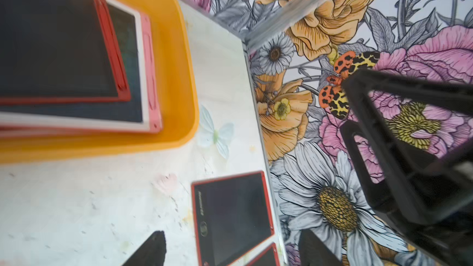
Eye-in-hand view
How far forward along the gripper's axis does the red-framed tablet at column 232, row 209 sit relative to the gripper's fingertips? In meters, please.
0.207 m.
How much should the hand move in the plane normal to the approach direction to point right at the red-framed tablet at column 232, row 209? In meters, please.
Left by 0.005 m, down by 0.200 m.
